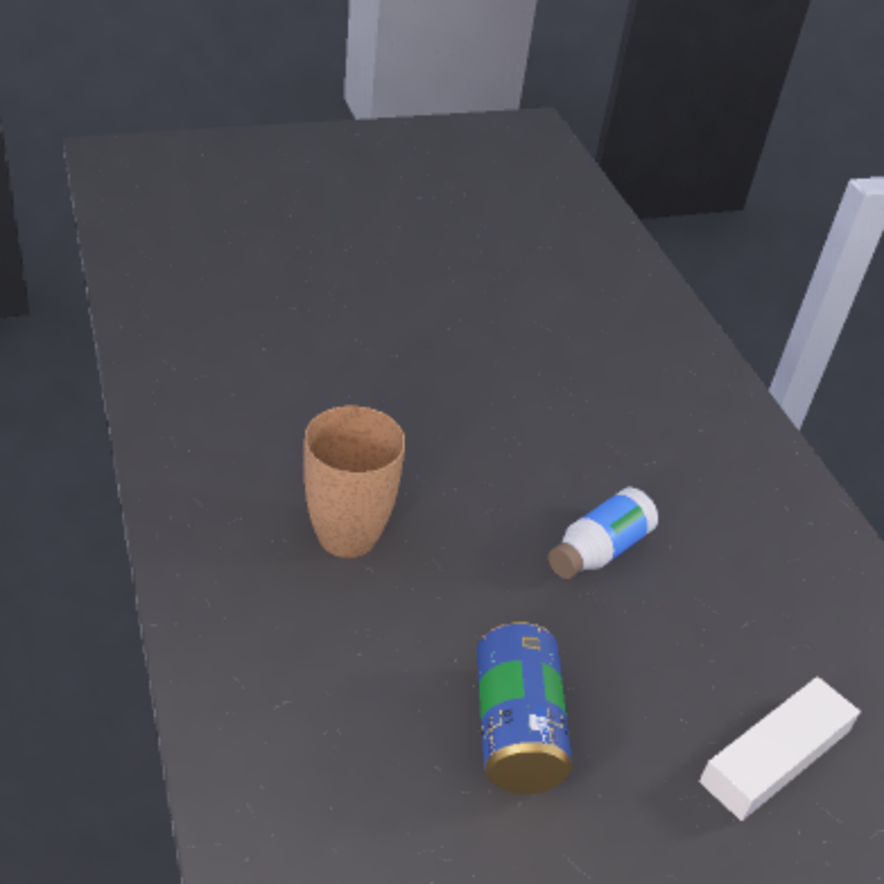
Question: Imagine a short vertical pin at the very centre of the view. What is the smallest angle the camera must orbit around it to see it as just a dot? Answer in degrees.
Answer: 48 degrees.

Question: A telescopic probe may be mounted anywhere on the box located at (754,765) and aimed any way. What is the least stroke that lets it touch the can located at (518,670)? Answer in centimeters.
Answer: 10.9 cm.

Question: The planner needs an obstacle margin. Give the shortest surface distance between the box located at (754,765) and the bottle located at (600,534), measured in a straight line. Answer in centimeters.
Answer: 19.5 cm.

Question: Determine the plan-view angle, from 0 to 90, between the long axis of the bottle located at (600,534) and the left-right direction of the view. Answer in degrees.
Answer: 45 degrees.

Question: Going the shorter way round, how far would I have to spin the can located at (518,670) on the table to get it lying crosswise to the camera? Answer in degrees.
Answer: 88 degrees.

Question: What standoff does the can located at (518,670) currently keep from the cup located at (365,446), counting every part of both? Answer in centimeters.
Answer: 14.3 cm.

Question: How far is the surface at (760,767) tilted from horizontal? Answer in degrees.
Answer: 0 degrees.

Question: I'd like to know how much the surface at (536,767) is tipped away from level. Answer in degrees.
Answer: 90 degrees.

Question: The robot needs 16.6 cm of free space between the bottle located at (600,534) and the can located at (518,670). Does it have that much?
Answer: No.

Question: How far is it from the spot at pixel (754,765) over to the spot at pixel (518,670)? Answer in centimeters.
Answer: 19.4 cm.

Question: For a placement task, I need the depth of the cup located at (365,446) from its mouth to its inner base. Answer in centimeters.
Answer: 11.5 cm.

